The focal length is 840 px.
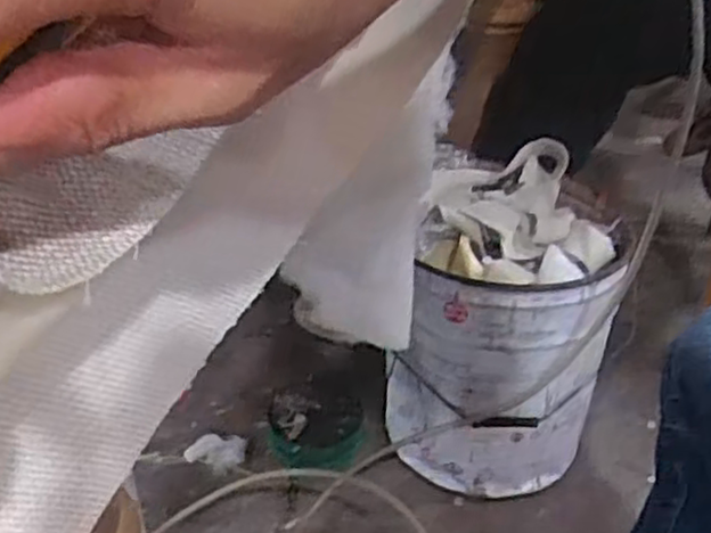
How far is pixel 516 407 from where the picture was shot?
965mm

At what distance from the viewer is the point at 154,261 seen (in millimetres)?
263

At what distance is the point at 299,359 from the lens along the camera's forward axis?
122.1 cm

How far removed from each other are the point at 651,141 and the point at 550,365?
0.984 meters

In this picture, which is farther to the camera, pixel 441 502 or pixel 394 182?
pixel 441 502

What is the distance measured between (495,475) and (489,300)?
28.1cm

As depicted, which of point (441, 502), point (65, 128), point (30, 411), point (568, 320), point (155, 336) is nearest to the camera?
point (65, 128)

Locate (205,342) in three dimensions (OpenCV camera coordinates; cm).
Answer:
(-5.0, 2.6, 28.0)

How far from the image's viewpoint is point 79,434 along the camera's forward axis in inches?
9.12

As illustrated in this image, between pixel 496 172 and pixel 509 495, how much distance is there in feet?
1.367

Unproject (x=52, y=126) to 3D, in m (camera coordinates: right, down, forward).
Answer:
(-0.059, -0.027, 0.162)

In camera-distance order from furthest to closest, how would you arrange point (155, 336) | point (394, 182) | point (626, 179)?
point (626, 179)
point (394, 182)
point (155, 336)

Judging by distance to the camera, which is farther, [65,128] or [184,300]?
[184,300]

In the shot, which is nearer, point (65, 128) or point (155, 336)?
point (65, 128)

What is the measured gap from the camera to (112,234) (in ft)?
0.682

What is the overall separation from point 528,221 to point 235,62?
32.58 inches

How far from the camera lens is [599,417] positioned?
1.229m

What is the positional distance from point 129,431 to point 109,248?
6.9cm

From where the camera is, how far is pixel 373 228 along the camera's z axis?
0.568 meters

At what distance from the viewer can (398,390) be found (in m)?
1.124

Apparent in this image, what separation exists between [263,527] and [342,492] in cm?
10.9

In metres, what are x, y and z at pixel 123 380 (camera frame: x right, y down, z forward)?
(-0.069, 0.034, 0.248)

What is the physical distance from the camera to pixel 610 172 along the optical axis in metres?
1.738
